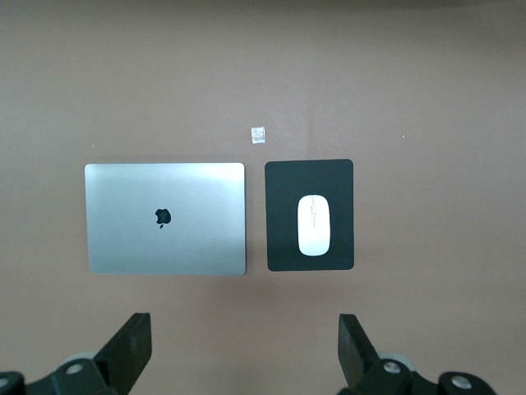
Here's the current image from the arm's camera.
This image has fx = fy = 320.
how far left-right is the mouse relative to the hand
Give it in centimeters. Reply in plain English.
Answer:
Relative to the jaws, the side-to-side position of the mouse is 9.9 cm right.
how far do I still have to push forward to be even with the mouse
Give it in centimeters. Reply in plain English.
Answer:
The along-axis distance from the fingertips to the mouse works out to 43.3 cm.
